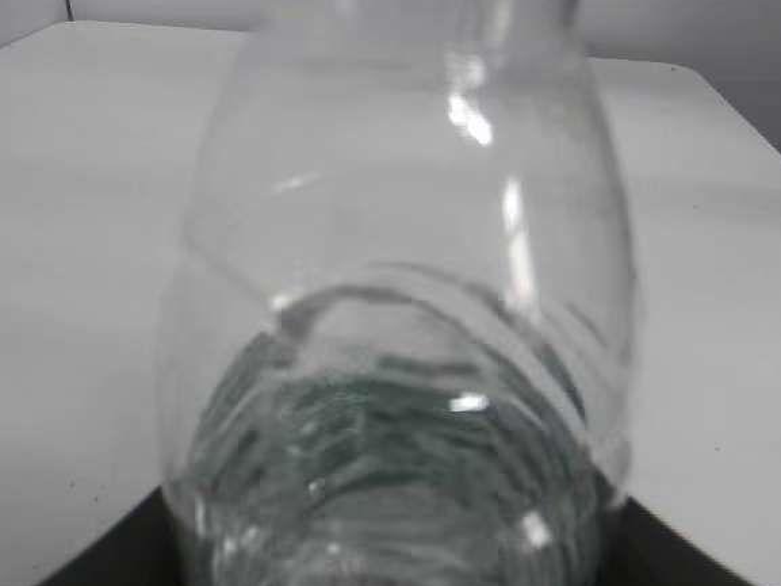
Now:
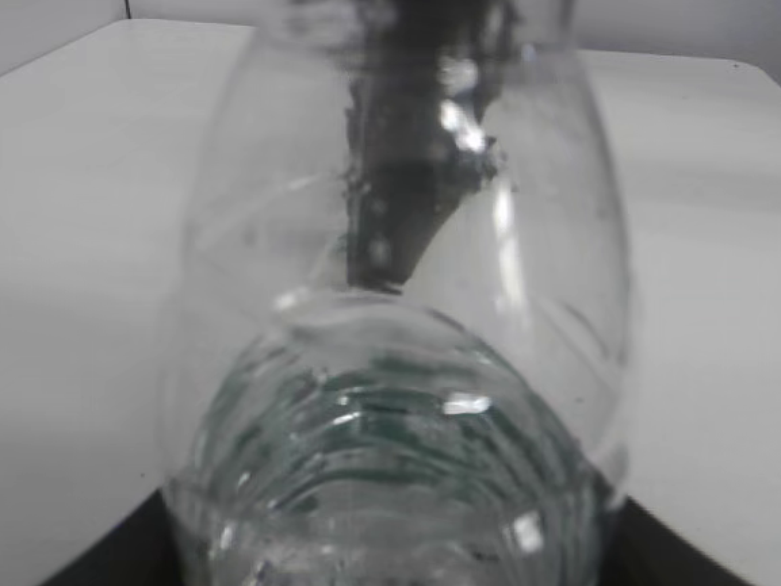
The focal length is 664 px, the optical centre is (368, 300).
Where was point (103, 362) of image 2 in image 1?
[55, 373]
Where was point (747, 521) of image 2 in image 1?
[700, 507]
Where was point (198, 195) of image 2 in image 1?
[149, 200]
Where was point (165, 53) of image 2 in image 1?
[110, 55]
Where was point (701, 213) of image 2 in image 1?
[646, 211]
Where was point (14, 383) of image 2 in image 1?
out of view
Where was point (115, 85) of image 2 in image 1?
[58, 88]
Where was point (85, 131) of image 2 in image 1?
[28, 136]
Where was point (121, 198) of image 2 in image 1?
[68, 204]
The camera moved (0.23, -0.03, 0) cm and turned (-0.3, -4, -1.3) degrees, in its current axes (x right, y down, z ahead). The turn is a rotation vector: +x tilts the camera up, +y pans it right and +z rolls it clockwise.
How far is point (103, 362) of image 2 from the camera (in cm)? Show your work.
Same point in image 1: (55, 373)
Lens distortion: small
With the camera's turn undone = (55, 373) rotated by (0.3, 4, 1.3) degrees = (109, 361)
Shift in x = 109 - 103 = 6 px, too small to triangulate
Depth ≈ 25.4 cm
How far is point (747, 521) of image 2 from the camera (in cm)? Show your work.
Same point in image 1: (700, 507)
Lens distortion: small
With the camera's turn undone = (700, 507) rotated by (0.3, 4, 1.3) degrees = (754, 519)
Shift in x = 754 - 747 = 7 px, too small to triangulate
Depth ≈ 20.1 cm
